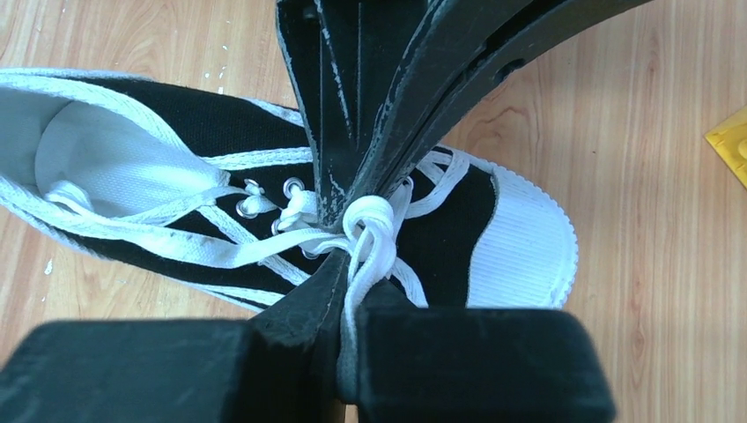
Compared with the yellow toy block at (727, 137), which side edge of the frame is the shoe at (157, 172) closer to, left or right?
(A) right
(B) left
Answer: (B)
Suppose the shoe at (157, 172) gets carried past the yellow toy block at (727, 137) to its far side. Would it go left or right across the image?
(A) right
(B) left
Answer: (A)
